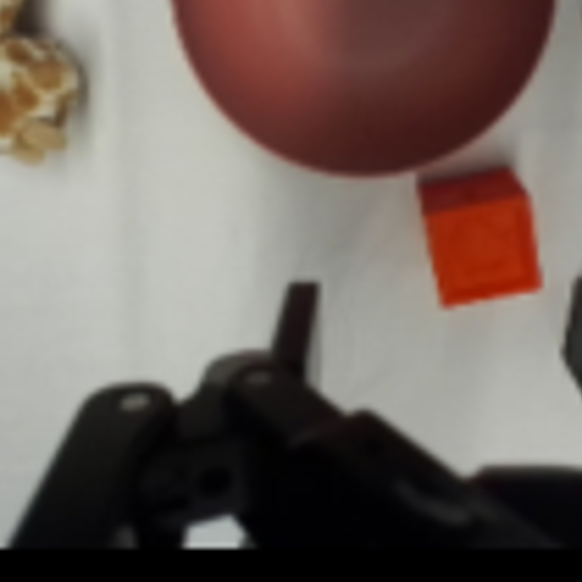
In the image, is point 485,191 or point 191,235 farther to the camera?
point 191,235

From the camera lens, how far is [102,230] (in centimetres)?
41.6

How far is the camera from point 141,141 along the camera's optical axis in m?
0.389

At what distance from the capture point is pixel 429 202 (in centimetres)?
35.6

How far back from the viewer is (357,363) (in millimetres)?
435

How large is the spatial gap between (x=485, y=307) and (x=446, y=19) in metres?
0.176

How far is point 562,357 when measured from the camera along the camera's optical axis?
0.411 meters

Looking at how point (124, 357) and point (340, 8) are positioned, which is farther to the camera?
point (124, 357)

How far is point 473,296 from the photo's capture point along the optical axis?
0.363 m

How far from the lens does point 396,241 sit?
396 millimetres

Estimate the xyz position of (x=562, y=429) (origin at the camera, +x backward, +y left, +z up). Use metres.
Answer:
(-0.440, -0.181, -0.093)

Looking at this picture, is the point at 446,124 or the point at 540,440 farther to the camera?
the point at 540,440

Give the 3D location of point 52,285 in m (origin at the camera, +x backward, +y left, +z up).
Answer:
(-0.436, 0.143, 0.005)

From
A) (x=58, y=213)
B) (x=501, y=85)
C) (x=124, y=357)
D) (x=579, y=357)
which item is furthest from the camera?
(x=124, y=357)

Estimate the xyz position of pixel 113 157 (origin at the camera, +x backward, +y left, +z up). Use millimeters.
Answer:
(-396, 101, 77)

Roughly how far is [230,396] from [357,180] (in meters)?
0.290

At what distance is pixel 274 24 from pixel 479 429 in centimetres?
28.8

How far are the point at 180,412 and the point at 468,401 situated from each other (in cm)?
35.7

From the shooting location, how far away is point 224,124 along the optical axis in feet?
1.244

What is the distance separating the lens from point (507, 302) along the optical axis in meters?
0.405

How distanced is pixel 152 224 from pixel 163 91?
0.080 meters

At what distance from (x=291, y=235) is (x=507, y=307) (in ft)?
0.462

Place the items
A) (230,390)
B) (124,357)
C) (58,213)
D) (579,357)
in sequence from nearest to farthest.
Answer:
(230,390) < (579,357) < (58,213) < (124,357)
